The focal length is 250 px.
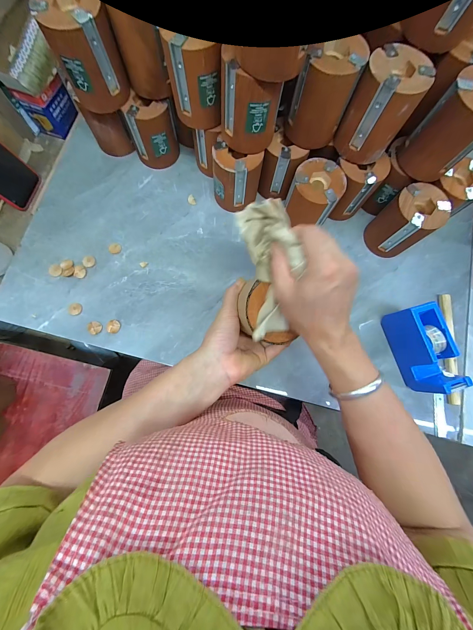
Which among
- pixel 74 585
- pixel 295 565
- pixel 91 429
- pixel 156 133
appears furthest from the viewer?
pixel 156 133

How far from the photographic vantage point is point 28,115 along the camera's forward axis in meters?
0.44

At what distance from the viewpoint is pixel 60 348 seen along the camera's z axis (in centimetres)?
107.8

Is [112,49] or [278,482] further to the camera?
[112,49]

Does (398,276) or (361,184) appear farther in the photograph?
(398,276)

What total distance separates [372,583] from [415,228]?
0.41m

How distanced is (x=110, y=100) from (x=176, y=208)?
6.52 inches

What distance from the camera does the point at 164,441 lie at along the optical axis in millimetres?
186

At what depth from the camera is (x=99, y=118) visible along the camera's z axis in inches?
15.58

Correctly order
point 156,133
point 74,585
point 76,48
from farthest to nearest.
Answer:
1. point 156,133
2. point 76,48
3. point 74,585

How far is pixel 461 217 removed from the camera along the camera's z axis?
47.8 centimetres

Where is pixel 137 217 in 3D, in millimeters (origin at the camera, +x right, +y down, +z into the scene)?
(-177, -175, 452)

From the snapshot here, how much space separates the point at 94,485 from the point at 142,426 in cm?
10.9

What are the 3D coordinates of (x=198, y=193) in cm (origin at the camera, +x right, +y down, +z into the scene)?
(-7.1, -22.3, 46.4)

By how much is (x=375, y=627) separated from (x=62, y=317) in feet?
1.58

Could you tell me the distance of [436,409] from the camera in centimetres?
41.1

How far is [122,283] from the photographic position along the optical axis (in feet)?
1.41

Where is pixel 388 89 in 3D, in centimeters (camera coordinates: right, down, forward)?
(17.1, -25.4, 28.4)

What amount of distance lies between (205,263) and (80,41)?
29.8cm

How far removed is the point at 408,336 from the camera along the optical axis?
382mm

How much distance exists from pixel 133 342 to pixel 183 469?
0.29m

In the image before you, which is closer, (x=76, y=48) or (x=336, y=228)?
(x=76, y=48)

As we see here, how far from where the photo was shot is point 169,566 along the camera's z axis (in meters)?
0.12
